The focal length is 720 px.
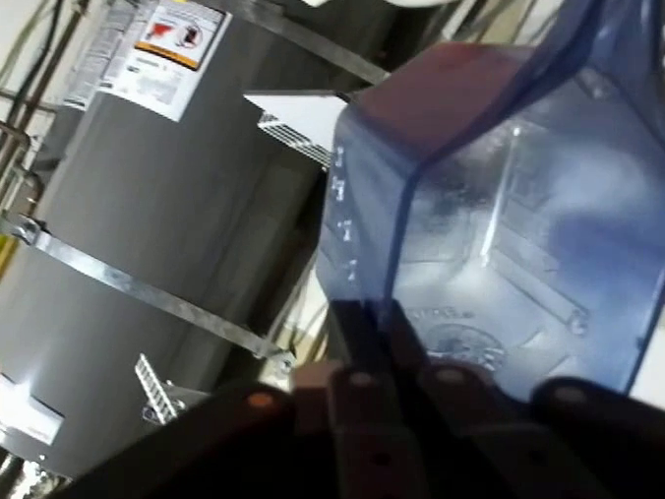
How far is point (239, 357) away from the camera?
1472mm

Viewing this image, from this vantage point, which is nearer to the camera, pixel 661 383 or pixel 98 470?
pixel 98 470

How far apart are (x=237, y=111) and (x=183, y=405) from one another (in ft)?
1.950

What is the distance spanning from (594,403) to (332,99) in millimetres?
575

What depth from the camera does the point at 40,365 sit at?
1.293m

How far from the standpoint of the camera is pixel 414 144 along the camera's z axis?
0.507 ft

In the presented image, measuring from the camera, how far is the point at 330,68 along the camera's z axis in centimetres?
131.8

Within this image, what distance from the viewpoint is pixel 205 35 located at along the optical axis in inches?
49.41

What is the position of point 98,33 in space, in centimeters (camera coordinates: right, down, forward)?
(-63.1, -58.4, 189.5)

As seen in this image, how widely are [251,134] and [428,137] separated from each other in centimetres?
118.8

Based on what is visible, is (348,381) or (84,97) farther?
(84,97)

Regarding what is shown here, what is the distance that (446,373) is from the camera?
0.132m

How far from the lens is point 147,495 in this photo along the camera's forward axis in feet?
0.306

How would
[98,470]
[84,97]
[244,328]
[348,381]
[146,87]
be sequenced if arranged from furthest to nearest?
[84,97] > [244,328] > [146,87] > [348,381] > [98,470]

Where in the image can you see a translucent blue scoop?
(539, 225)

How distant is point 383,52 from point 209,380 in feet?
2.378

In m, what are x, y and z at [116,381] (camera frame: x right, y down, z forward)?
(-0.406, 0.249, 1.317)

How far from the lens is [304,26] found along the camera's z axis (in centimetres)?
127.1
